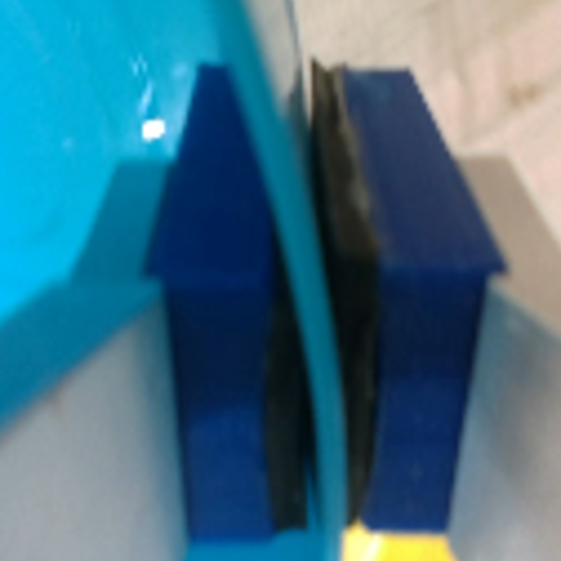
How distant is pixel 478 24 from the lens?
0.16 metres

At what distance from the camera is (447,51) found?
0.530ft

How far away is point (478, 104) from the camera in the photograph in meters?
0.17

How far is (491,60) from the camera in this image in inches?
6.48

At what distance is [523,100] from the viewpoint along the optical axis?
171 mm

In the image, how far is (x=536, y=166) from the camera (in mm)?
180

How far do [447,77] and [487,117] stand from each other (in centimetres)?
1.8

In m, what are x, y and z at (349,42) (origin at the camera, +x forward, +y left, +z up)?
(0.156, -0.020, 0.050)

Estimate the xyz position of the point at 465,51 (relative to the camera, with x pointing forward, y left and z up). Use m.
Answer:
(0.162, -0.054, 0.050)

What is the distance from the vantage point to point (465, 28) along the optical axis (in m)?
0.16

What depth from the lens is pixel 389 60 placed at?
16.0 centimetres

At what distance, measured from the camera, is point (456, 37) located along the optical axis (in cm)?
16.1

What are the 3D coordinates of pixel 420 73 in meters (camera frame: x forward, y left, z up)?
(0.163, -0.041, 0.046)
